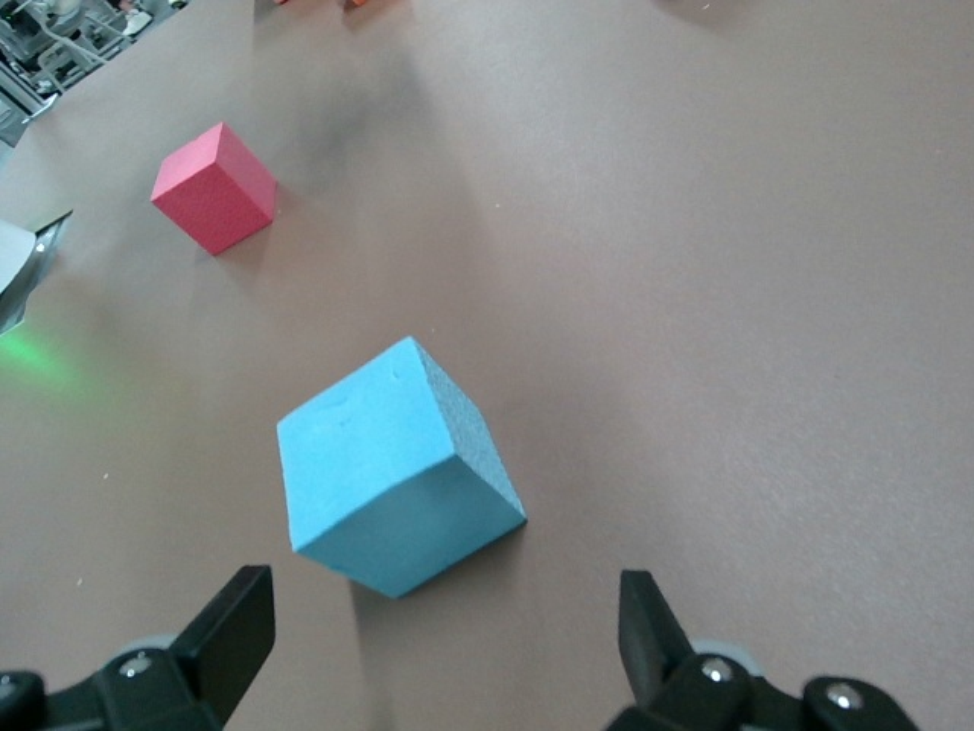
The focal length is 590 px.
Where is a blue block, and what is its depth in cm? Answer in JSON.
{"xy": [397, 486], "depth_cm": 18.7}
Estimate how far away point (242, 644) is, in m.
0.131
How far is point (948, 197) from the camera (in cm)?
22.3
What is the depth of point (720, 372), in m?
0.224
